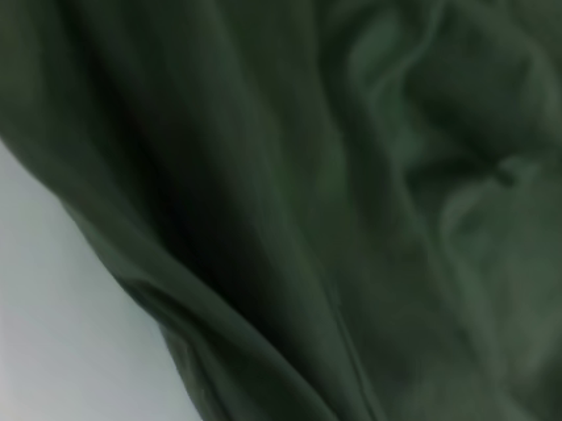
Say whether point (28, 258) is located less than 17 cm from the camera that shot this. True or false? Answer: false
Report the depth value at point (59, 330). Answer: ~23.8 cm
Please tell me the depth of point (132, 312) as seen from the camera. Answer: ~25.6 cm
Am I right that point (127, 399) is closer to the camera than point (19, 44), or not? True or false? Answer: false
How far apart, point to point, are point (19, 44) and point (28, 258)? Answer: ~6.1 cm
